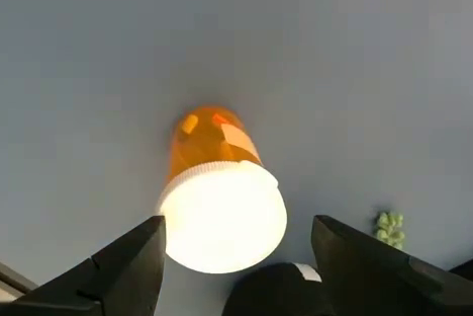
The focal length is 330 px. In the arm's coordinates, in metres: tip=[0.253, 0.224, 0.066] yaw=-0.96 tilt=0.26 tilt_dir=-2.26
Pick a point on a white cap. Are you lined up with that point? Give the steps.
White cap: pixel (221, 208)
Spot straight below the gripper: (246, 227)
Offset right in the picture ≈ -0.008 m
Offset up in the picture ≈ 0.008 m
Picture right, in the arm's axes = (cos(yaw), sin(yaw)) = (cos(-0.96), sin(-0.96)) = (0.574, -0.819)
Picture up, in the arm's axes = (-sin(yaw), cos(yaw)) = (0.819, 0.574)
Move = offset right × picture right + offset up × picture up = -0.008 × (0.574, -0.819) + 0.008 × (0.819, 0.574) = (0.002, 0.011) m
Target = tip + move = (0.253, 0.224) + (0.002, 0.011) = (0.255, 0.235) m
Distance to move = √(0.002² + 0.011²) = 0.011 m
Lined up (within 0.02 m)? 0.011 < 0.02, so yes
